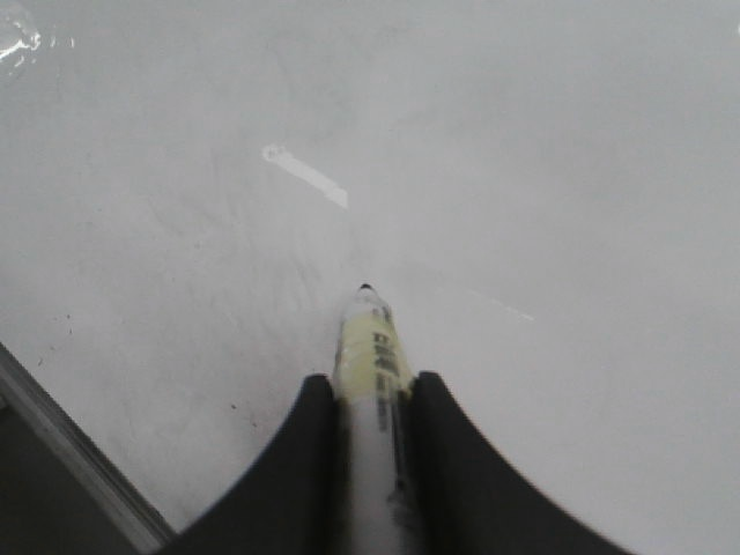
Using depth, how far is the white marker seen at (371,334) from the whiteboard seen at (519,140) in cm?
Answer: 9.2 cm
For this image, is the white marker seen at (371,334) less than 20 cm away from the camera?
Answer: Yes
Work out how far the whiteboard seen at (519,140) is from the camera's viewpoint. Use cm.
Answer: 19.1 cm
